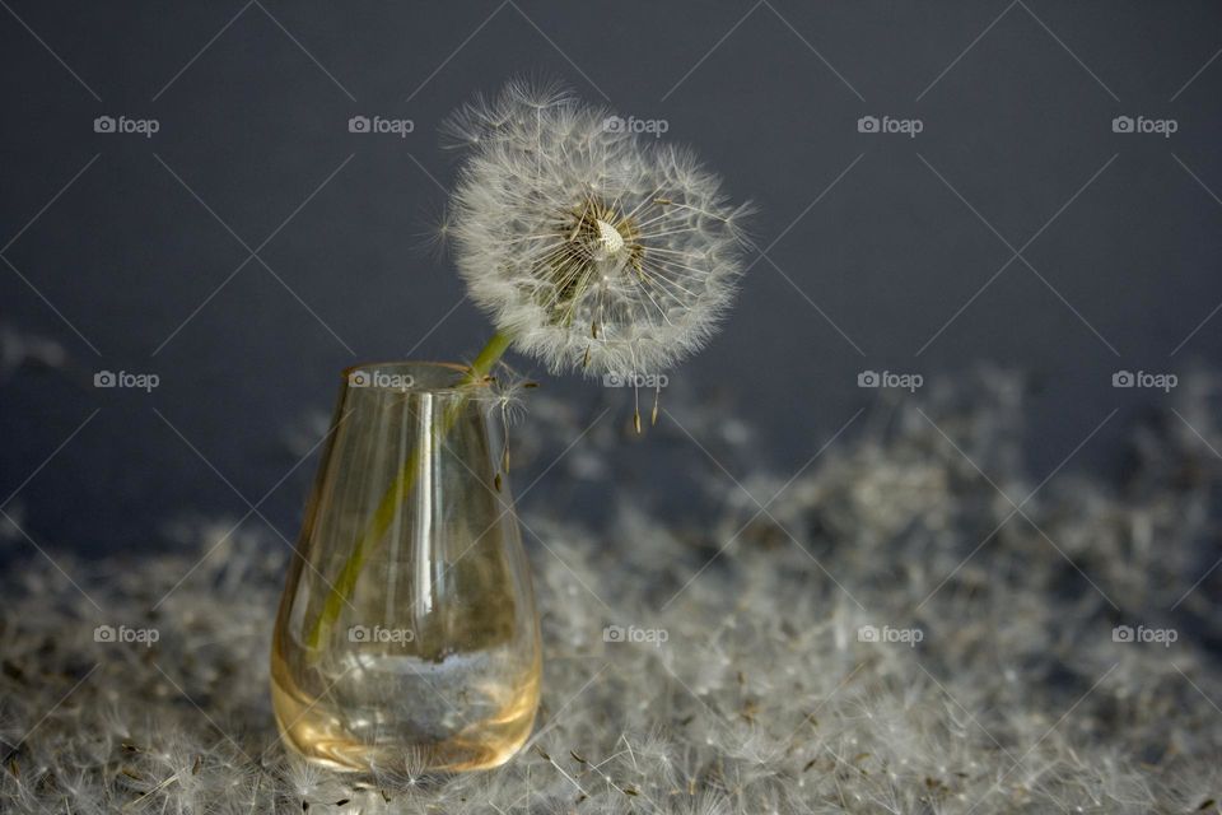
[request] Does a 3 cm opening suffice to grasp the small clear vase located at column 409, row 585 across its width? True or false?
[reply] false
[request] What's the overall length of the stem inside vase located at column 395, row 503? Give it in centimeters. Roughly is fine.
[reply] Probably 6 cm.
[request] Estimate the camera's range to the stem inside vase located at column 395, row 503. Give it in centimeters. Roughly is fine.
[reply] It's roughly 33 cm from the lens.
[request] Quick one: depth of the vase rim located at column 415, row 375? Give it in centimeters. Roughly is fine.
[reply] It's about 33 cm away.
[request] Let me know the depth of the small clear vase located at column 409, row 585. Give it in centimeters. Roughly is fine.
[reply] The small clear vase located at column 409, row 585 sits about 33 cm away.
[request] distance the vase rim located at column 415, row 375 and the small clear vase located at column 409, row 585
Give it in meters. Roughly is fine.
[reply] Approximately 0.04 m.
